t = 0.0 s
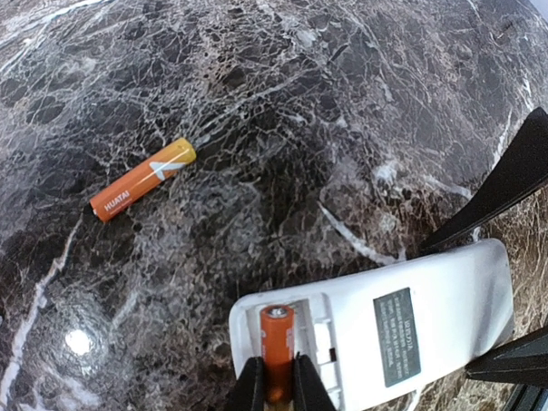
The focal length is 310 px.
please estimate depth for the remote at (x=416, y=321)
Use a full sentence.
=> The estimated depth of the remote at (x=416, y=321) from the camera is 0.11 m.
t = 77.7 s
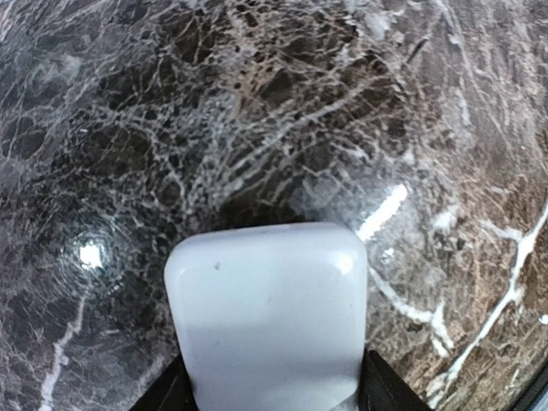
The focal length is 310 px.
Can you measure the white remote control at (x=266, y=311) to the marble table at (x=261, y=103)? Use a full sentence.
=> The vector from the white remote control at (x=266, y=311) to the marble table at (x=261, y=103) has a length of 0.06 m.
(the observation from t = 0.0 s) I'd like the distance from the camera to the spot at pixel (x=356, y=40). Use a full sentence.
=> The photo places the spot at pixel (x=356, y=40) at a depth of 0.15 m.
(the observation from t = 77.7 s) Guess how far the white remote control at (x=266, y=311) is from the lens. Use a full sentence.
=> The distance from the camera to the white remote control at (x=266, y=311) is 0.08 m.
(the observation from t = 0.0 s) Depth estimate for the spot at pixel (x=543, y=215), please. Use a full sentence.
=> The camera sees the spot at pixel (x=543, y=215) at a depth of 0.17 m.
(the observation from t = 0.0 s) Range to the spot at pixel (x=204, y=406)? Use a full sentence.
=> Looking through the camera, the spot at pixel (x=204, y=406) is about 0.10 m away.
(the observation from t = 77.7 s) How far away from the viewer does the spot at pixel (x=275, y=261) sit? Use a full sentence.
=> In camera coordinates, the spot at pixel (x=275, y=261) has a depth of 0.07 m.
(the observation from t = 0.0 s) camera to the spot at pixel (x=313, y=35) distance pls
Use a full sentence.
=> The distance between the lens and the spot at pixel (x=313, y=35) is 0.15 m.
